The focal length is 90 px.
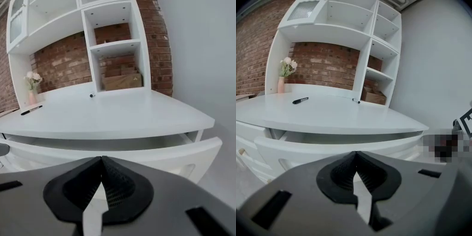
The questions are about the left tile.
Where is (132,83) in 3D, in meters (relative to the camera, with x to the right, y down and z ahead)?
(0.076, -0.179, 0.450)

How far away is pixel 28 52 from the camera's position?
1.477 feet

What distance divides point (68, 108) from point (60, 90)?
53.7 centimetres

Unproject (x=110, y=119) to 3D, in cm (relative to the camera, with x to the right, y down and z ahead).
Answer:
(-1.3, 0.3, 17.6)

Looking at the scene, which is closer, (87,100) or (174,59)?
(87,100)

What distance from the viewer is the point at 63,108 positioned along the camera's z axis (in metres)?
0.302

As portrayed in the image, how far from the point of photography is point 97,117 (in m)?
0.188

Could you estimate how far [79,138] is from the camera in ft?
0.460

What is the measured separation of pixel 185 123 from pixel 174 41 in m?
0.769

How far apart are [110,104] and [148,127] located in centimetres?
16.2

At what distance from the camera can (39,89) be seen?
718 millimetres

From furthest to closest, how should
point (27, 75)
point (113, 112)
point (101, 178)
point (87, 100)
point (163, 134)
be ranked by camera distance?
point (27, 75), point (87, 100), point (113, 112), point (163, 134), point (101, 178)

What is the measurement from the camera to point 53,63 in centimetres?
62.4

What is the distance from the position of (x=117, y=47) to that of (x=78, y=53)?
1.391 feet

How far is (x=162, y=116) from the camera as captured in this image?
166 mm

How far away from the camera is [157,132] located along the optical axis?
13.2 cm

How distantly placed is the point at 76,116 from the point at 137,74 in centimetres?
37.2

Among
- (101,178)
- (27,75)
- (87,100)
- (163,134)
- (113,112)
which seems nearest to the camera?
(101,178)

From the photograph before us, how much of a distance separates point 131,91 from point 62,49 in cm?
74.4

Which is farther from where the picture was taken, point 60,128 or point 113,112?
point 113,112

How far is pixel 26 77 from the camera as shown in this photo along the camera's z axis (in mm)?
472

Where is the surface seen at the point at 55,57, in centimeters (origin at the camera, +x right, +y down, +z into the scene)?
(-55.9, -56.5, 60.3)

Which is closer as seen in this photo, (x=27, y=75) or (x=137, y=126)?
(x=137, y=126)
